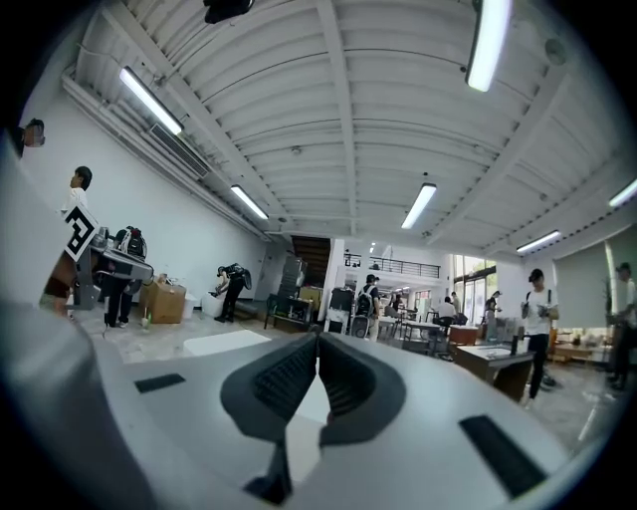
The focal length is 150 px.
How far from the camera would you say the surface at 311,290 is? Give it in m. 3.55
Estimate the distance that separates the surface at 273,269 and the surface at 311,290. Give it in m. 1.82
From where the camera stands, is the surface at 410,221 or the surface at 228,301 closer? surface at 410,221
what is distance of the surface at 273,269 to the camera
Give it in m. 4.75
I need to know which of the surface at 320,157 and the surface at 362,191 is farther from the camera. surface at 362,191
Looking at this photo, what's the depth of the surface at 268,164? Give it in m. 2.08
Not the pixel distance, the real one: how far is the surface at 410,221 from the surface at 268,164? Give it in m. 2.45
